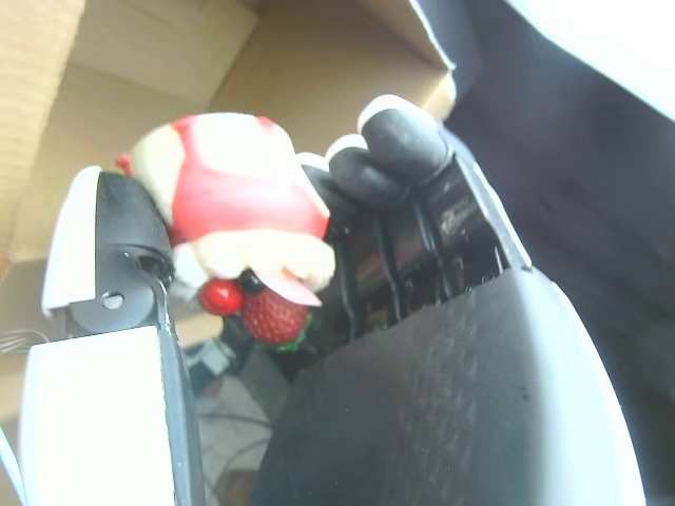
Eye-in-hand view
Find the distance between point (56, 117) and the camera. Measure in m. Tell me briefly.
The distance from the camera to point (56, 117) is 0.228 m.

Find the distance between point (31, 46) and the camera. Measure in m. Tell me briefly.
The distance from the camera to point (31, 46) is 0.071 m.

Find the distance between point (46, 27) and the camera. Measure in m. Tell me briefly.
The distance from the camera to point (46, 27) is 0.070 m.

Find the distance between point (57, 157) and the camera. Measure in m. Tell me briefly.
The distance from the camera to point (57, 157) is 0.248 m.

Find the distance between point (55, 150) and the camera. Measure in m. Tell me briefly.
The distance from the camera to point (55, 150) is 0.243 m.

Find the distance between point (36, 54) and the camera. Measure in m. Tell me briefly.
The distance from the camera to point (36, 54) is 0.073 m.

Any idea how far point (55, 150) is from point (57, 157) in m? Tell me briefly.
Point (55, 150) and point (57, 157) sit about 0.007 m from each other.

